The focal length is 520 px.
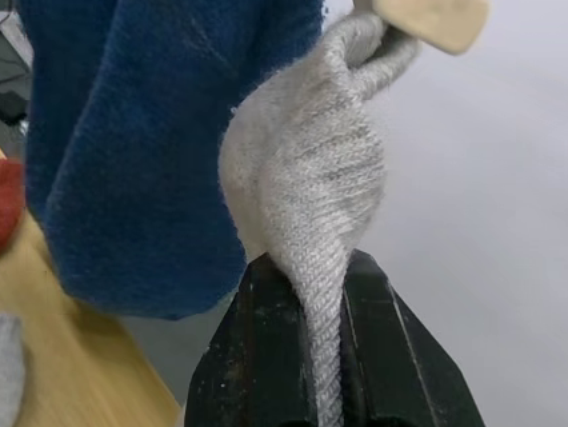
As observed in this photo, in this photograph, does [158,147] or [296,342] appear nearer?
[296,342]

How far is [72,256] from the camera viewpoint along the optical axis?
0.582 ft

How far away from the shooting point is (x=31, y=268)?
0.230m

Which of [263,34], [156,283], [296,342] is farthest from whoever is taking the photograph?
[156,283]

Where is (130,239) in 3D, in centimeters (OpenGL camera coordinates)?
(-5.2, -0.9, -17.2)

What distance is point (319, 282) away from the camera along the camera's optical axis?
0.232 feet

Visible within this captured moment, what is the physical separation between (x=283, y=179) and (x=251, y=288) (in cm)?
1.7

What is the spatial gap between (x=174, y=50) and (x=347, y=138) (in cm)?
7.0

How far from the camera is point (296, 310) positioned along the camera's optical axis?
0.226 ft

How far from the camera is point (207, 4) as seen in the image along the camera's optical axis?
119 millimetres

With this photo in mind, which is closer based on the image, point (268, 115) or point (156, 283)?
point (268, 115)

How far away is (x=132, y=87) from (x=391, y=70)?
0.076m

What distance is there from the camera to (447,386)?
64 mm

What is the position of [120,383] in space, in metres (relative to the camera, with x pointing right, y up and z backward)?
(-0.068, -0.070, -0.212)

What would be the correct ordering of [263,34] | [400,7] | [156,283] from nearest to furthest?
1. [400,7]
2. [263,34]
3. [156,283]

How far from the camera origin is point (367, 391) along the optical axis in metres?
0.061

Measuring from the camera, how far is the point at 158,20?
0.124 m

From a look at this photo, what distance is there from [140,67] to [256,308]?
8.8 cm

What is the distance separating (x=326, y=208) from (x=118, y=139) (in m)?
0.090

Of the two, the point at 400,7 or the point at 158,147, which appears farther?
the point at 158,147

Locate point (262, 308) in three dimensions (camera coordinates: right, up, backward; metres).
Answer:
(-0.003, -0.013, -0.069)

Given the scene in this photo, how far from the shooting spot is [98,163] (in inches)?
5.93
